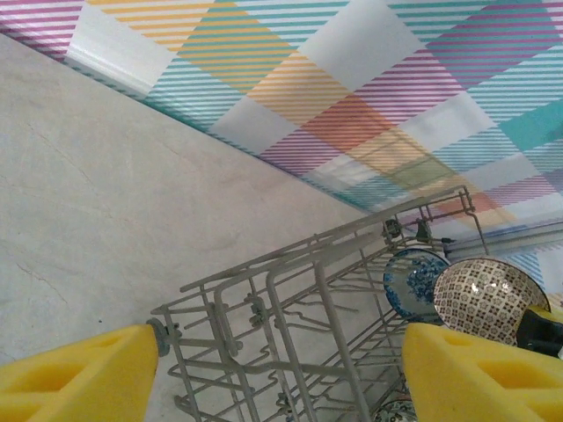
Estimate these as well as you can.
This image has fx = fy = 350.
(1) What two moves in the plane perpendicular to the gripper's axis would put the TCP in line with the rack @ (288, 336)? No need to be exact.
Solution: 0.01 metres right and 0.07 metres down
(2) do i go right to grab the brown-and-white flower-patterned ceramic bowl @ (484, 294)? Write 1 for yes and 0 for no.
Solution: 1
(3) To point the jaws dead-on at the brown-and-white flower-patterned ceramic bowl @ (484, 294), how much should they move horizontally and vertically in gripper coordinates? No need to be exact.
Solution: 0.25 metres right and 0.19 metres down
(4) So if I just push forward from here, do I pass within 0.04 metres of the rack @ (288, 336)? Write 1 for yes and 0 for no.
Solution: 0
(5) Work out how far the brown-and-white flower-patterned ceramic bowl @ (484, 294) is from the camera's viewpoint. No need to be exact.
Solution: 0.40 metres
